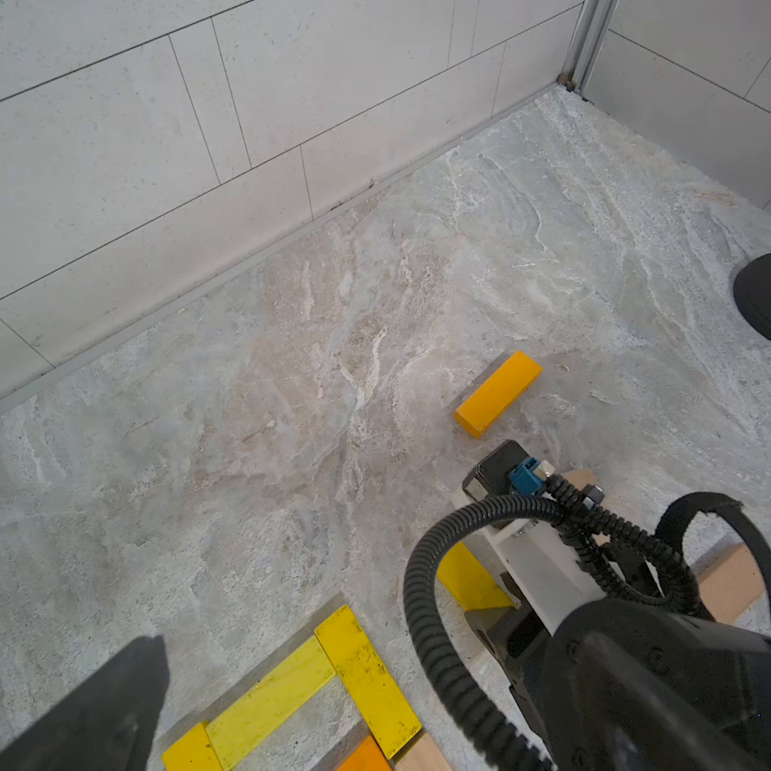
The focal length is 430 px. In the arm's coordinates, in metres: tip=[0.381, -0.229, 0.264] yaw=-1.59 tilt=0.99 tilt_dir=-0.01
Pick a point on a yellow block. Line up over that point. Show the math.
Yellow block: pixel (519, 371)
Where the gripper would land: (377, 660)
Gap right in the image ≈ 0.133 m
Gap up in the image ≈ 0.218 m
Image right, in the arm's axes = (cos(yaw), sin(yaw)) = (cos(-1.59), sin(-1.59)) = (-0.019, -1.000)
Image up, in the arm's axes = (-sin(yaw), cos(yaw)) = (1.000, -0.019)
Move = gap right × image right + gap up × image up = 0.133 × (-0.019, -1.000) + 0.218 × (1.000, -0.019) = (0.215, -0.137) m
Goal = tip + move = (0.381, -0.229) + (0.215, -0.137) = (0.596, -0.366) m
Length of the move = √(0.215² + (-0.137)²) = 0.255 m
Already lined up (within 0.02 m)? 0.255 ≥ 0.02, so no
